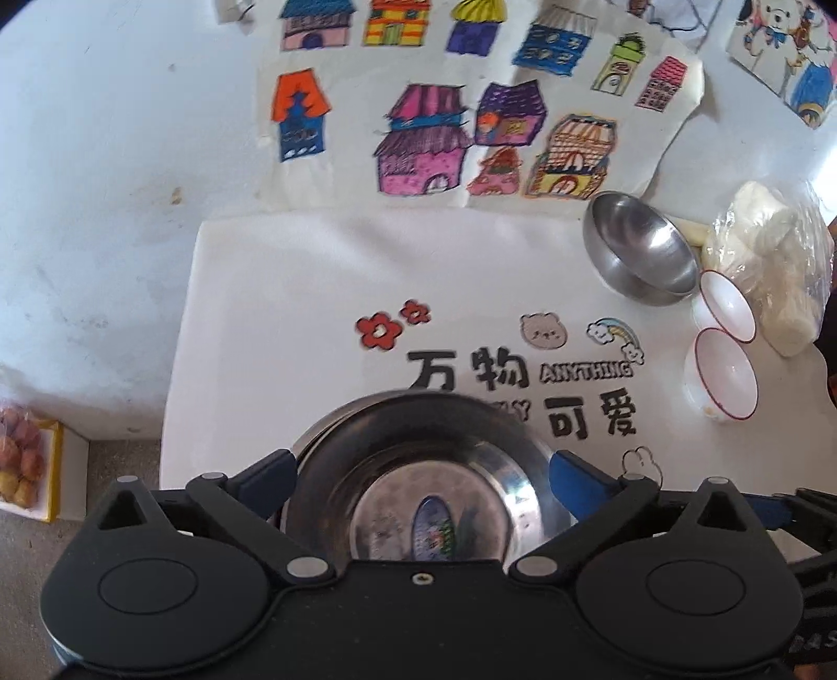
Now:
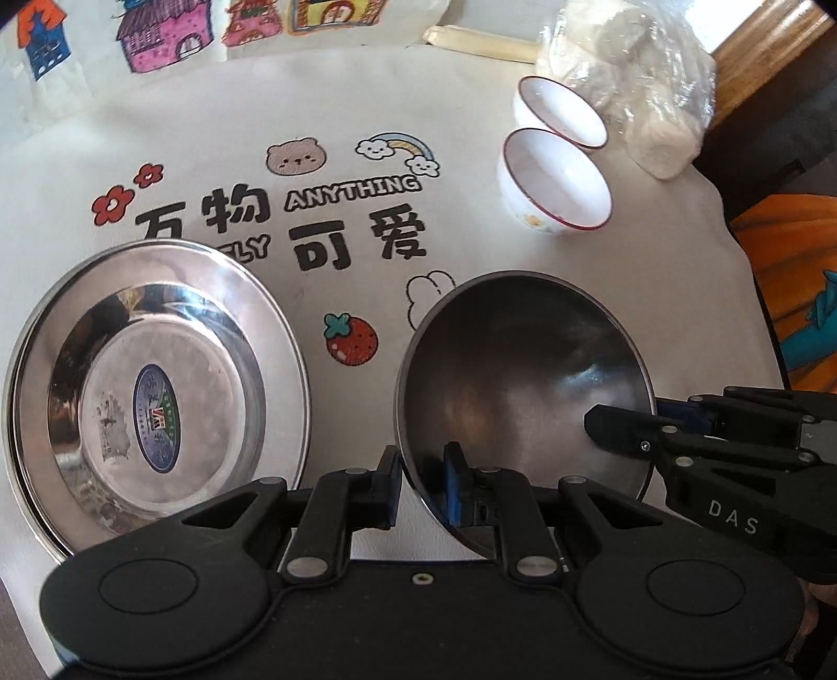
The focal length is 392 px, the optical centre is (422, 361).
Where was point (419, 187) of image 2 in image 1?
[631, 373]
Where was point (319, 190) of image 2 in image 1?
[564, 367]
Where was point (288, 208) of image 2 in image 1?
[542, 379]
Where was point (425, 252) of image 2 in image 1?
[635, 431]
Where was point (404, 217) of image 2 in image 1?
[622, 400]
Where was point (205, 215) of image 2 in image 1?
[475, 370]
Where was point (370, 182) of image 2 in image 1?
[599, 365]
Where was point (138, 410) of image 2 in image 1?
[417, 531]
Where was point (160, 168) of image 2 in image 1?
[426, 308]
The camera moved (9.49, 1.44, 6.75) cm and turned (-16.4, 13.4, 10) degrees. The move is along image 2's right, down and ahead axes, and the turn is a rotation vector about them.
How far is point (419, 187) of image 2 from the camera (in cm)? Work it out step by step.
Match in image 1: (631, 373)
Lens distortion: too large to triangulate
Depth ≈ 23.8 cm
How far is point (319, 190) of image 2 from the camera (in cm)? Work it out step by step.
Match in image 1: (564, 367)
Lens distortion: too large to triangulate
Depth ≈ 21.7 cm
